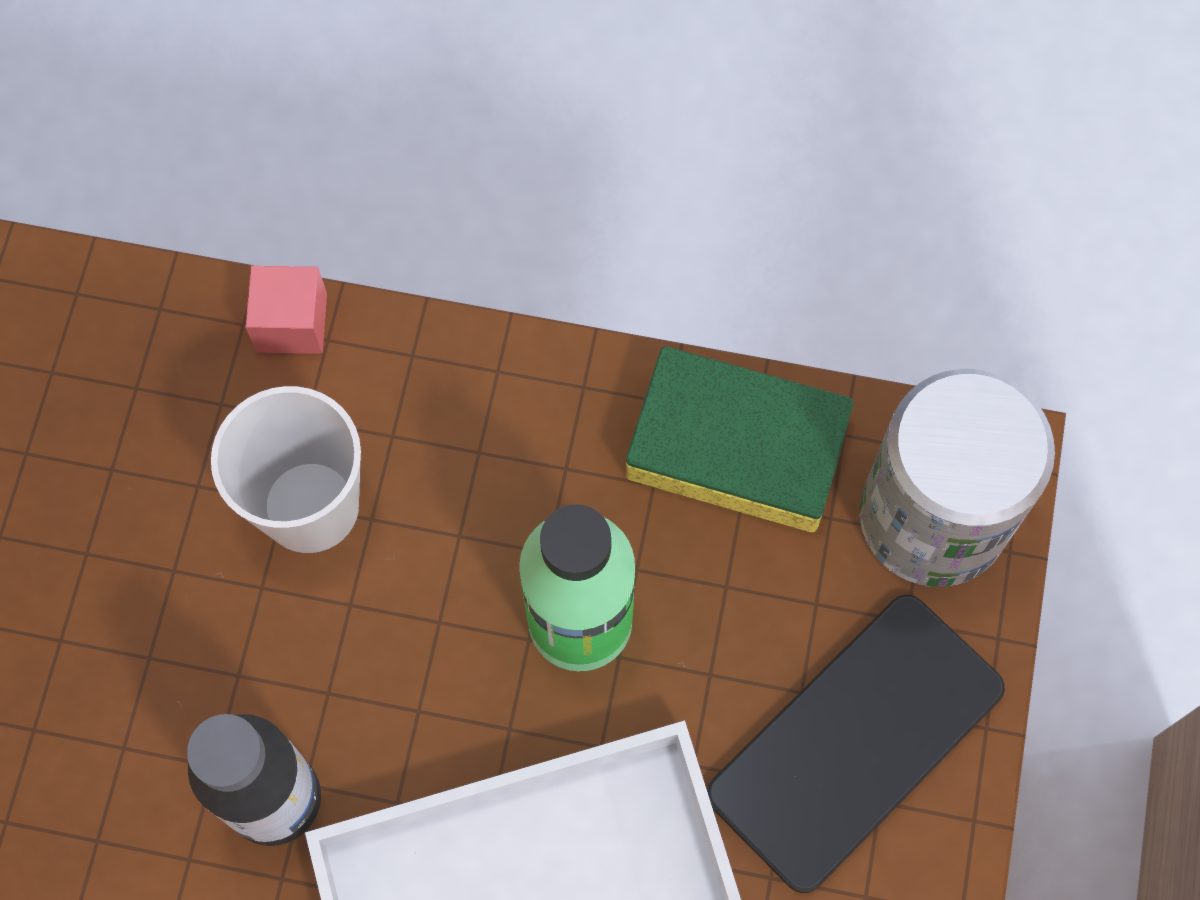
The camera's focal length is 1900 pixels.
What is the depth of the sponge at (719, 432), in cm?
92.2
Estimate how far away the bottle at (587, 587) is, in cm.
82.2
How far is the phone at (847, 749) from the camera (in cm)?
92.1
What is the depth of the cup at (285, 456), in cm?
89.6
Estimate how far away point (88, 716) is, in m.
0.914
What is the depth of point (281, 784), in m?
0.812
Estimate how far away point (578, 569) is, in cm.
79.3
